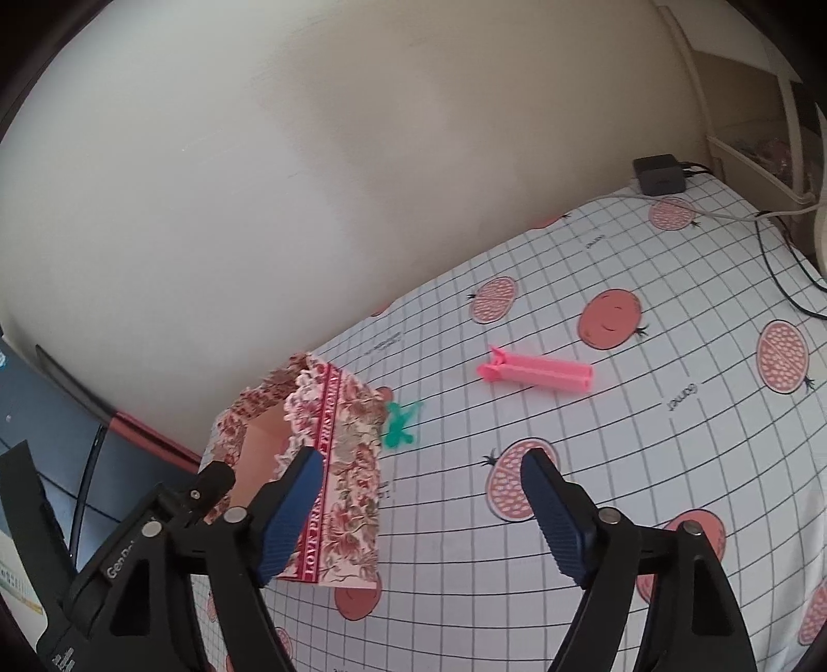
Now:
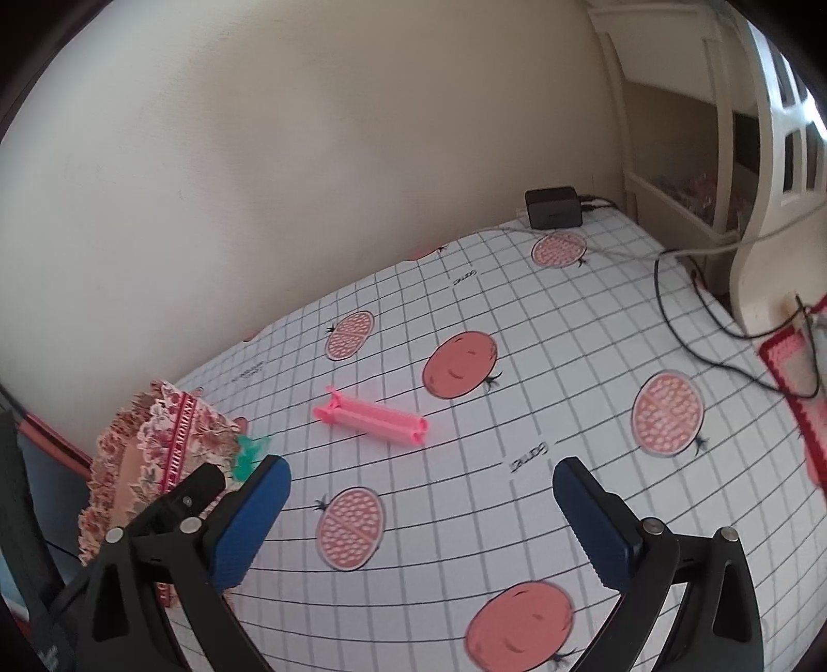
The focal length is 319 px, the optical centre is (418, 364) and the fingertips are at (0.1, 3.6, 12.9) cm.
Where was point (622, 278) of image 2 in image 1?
[730, 238]
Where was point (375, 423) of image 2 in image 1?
[546, 374]
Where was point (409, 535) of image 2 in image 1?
[584, 478]
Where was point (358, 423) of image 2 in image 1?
[527, 376]
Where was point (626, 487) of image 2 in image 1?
[759, 421]
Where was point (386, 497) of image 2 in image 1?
[559, 444]
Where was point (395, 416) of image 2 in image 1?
[565, 366]
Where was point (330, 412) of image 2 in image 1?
[496, 368]
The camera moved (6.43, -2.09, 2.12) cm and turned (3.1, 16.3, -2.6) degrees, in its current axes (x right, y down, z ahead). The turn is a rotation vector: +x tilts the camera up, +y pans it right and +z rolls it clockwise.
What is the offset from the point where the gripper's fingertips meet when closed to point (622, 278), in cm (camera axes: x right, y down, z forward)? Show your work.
Same point in image 1: (730, 238)
Lens distortion: too large to triangulate
Depth ≈ 25.9 cm
Right of the camera ≈ 20.1 cm
Down from the camera ≈ -8.5 cm
Offset = (right, down, depth) - fingertips = (20.1, -8.5, 25.9) - (0.1, 3.6, 12.9) = (20.0, -12.1, 13.0) cm
Between the fingers? no
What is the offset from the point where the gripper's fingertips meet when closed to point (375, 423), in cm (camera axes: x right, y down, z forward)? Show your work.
Same point in image 1: (546, 374)
Lens distortion: too large to triangulate
Depth ≈ 24.6 cm
Right of the camera = (x - centre x) · depth / focal length = (375 - 418) · 24.6 / 319 = -3.3 cm
Down from the camera = (y - centre y) · depth / focal length = (423 - 364) · 24.6 / 319 = 4.5 cm
Offset = (right, down, depth) - fingertips = (-3.3, 4.5, 24.6) - (0.1, 3.6, 12.9) = (-3.4, 0.9, 11.7) cm
Between the fingers? no
